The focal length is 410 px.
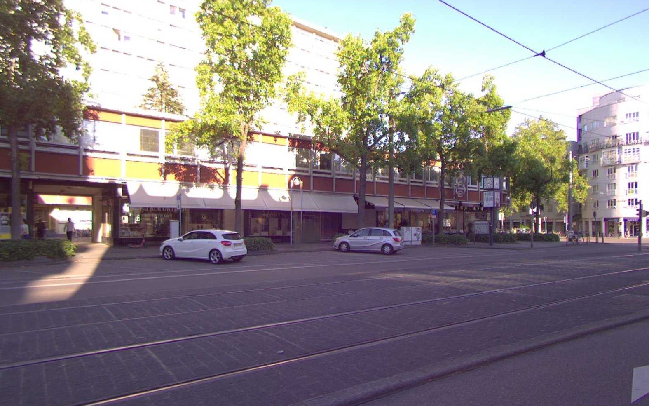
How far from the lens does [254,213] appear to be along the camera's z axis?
3470 cm

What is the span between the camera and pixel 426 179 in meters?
41.7

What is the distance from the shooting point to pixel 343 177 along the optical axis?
1335 inches

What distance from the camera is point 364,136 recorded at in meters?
29.2

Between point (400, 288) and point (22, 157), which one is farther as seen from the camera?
point (22, 157)

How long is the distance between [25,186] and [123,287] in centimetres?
1739

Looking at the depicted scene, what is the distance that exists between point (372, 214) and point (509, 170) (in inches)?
682

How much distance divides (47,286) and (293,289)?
638 cm

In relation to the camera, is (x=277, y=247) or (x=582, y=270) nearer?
(x=582, y=270)

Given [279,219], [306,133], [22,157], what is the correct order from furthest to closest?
[279,219], [306,133], [22,157]

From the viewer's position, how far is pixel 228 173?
27645 millimetres

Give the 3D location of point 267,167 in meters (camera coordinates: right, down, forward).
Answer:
(-4.18, -2.46, 29.72)

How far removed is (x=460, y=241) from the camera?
33.7 m

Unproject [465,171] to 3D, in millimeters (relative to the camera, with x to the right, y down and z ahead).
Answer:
(12296, -2620, 35885)

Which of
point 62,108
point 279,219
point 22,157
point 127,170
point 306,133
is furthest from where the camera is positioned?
point 279,219

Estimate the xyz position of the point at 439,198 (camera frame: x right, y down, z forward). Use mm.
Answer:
(9883, -346, 35239)

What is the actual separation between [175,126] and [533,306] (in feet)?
63.5

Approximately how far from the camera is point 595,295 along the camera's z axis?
8.24 metres

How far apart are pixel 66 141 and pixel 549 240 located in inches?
1544

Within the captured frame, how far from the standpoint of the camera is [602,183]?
75.4 m

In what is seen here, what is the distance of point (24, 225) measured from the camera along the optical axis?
2010cm

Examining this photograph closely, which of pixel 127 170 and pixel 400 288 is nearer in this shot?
pixel 400 288

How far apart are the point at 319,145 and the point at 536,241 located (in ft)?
70.4
